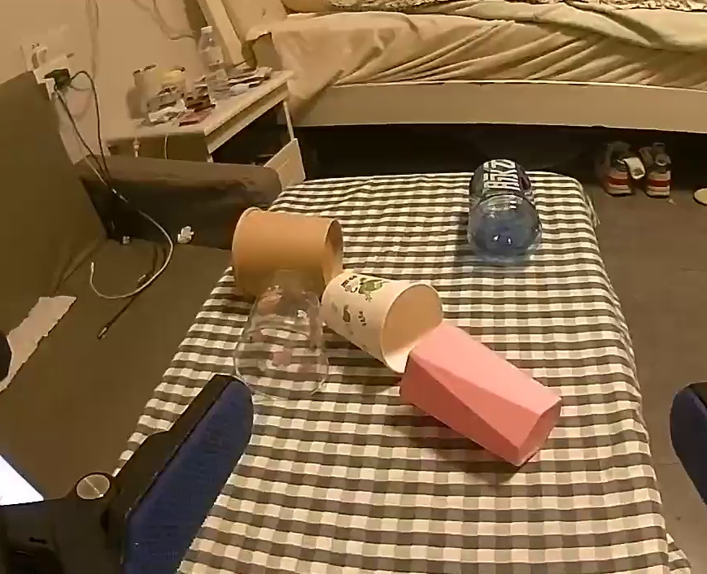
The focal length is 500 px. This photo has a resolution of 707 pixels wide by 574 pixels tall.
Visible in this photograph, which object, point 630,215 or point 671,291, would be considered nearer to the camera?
point 671,291

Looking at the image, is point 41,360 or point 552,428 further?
point 41,360

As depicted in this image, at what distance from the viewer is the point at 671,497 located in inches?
27.06

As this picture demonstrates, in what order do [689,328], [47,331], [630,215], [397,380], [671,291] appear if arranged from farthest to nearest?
[630,215] > [671,291] > [689,328] > [47,331] > [397,380]

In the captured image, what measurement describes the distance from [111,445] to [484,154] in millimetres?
1550

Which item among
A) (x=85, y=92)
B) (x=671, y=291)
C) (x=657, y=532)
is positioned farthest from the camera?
(x=85, y=92)

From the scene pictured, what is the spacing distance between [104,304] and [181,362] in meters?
0.577

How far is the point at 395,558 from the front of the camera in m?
0.277

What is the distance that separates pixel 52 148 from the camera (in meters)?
0.986

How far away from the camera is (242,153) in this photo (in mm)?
1438

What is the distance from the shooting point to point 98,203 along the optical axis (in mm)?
1098

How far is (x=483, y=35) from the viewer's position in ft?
4.229

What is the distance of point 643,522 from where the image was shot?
24.7cm

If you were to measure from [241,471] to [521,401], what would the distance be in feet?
0.677

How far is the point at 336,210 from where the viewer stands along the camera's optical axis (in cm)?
61.6

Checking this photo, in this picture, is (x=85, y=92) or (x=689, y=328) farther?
(x=85, y=92)

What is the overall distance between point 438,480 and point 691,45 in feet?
4.478

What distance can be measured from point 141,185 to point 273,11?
1.049 m

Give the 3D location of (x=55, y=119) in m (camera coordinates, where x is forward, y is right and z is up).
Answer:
(0.997, -0.733, 0.361)

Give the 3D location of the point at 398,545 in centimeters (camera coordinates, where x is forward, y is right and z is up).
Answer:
(28.3, 2.0, -16.2)

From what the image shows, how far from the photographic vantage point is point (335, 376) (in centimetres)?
40.8

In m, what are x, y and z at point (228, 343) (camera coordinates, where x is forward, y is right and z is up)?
(0.460, -0.119, -0.054)

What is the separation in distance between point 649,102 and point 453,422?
132.6 cm
